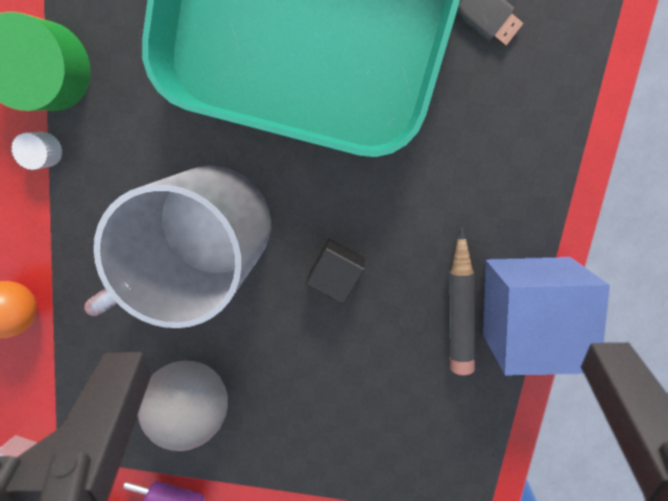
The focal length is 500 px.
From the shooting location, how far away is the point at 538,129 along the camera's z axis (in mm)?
300

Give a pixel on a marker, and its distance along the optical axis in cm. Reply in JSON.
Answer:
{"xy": [461, 310], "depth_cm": 31.7}

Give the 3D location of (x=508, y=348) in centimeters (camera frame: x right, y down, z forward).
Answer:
(9.8, 5.5, 28.1)

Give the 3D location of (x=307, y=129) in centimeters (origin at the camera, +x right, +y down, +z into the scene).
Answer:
(-1.6, -7.3, 30.4)

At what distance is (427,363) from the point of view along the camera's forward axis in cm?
34.5

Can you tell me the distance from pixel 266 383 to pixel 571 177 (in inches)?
9.57

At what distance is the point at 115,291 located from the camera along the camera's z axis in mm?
252

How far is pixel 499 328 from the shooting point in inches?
11.62

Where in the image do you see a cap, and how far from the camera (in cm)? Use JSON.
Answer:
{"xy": [37, 150], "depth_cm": 30.3}

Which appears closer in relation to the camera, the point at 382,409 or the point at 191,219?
the point at 191,219

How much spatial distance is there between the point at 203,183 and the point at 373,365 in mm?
174

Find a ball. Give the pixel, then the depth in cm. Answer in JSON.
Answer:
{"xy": [183, 405], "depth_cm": 30.4}

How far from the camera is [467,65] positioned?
0.292m

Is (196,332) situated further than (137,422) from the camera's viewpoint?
No

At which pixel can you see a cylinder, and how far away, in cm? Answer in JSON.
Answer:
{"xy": [40, 64], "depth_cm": 27.7}

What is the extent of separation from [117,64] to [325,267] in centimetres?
17.6

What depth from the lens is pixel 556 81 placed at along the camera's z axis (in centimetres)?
29.2

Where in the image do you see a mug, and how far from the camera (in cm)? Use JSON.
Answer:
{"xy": [180, 246], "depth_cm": 32.7}

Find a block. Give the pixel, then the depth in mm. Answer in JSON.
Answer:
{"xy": [543, 314], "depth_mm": 275}

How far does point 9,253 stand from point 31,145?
0.084m

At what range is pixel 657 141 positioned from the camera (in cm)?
102.5

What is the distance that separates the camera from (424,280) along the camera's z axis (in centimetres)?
32.9

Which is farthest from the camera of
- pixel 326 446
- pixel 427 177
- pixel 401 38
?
pixel 326 446
